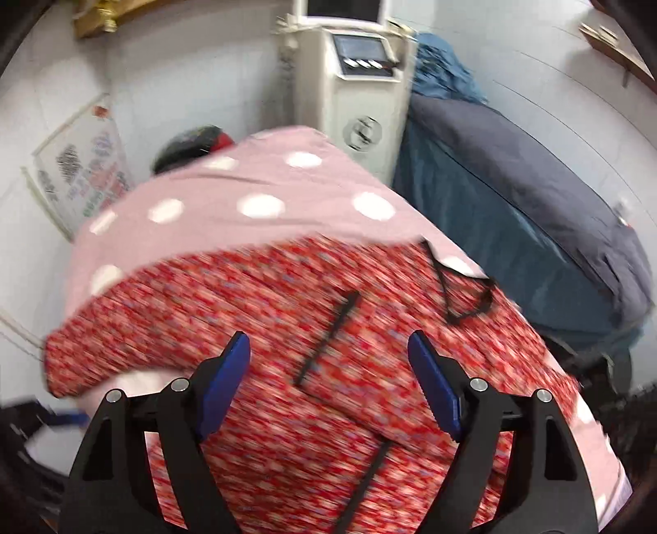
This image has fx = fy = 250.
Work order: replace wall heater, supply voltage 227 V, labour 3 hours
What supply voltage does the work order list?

The work order lists a supply voltage of 227 V.

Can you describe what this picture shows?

Two black grippers with blue pads reach over a red patterned garment with black trim, with a white machine and another covered bed behind it.

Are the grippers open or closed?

Both grippers at the bottom of the view are open.

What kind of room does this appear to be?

It looks like a treatment or massage room with white tiled walls.

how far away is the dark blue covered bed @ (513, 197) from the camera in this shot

690 mm

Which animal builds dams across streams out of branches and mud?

Beavers build dams from branches and mud.

